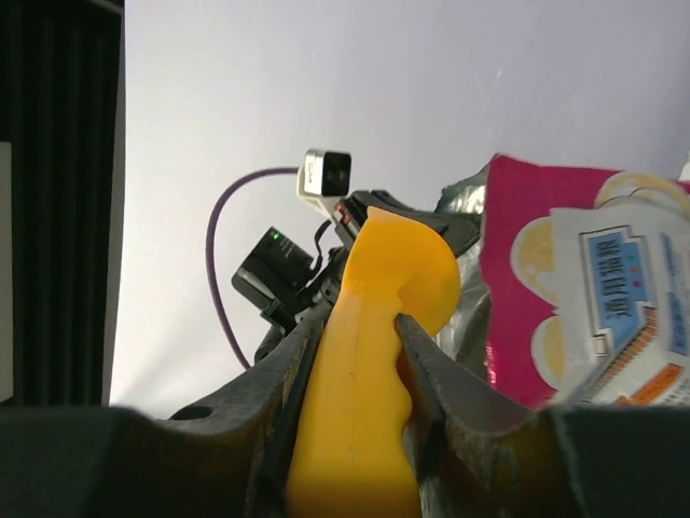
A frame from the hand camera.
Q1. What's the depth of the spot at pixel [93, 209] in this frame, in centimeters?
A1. 229.3 centimeters or so.

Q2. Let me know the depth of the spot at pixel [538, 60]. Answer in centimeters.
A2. The camera is 71.7 centimeters from the spot at pixel [538, 60].

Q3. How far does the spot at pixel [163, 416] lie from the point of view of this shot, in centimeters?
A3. About 101.9 centimeters from the camera.

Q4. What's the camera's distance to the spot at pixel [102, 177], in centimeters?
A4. About 230.6 centimeters.

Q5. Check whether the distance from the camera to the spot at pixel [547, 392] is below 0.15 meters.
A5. Nope

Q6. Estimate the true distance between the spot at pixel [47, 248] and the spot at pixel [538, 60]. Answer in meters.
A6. I get 2.127 meters.

